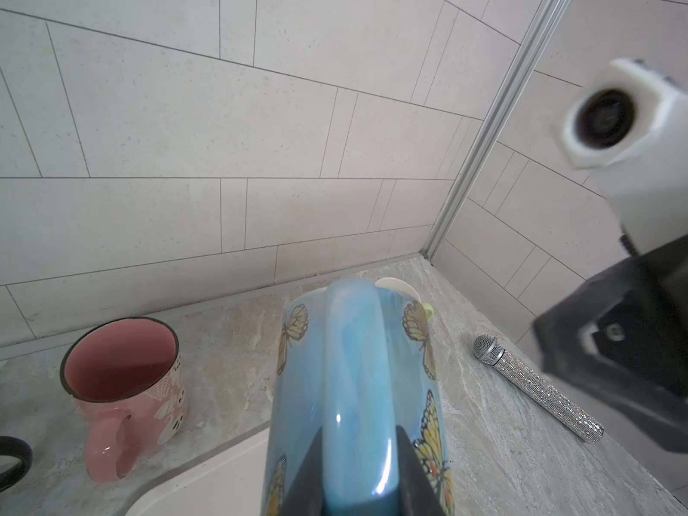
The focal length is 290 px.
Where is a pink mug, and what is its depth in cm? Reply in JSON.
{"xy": [121, 379], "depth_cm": 30.9}
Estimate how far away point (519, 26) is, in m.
0.528
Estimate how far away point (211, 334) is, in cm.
42.8
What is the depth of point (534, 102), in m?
0.579
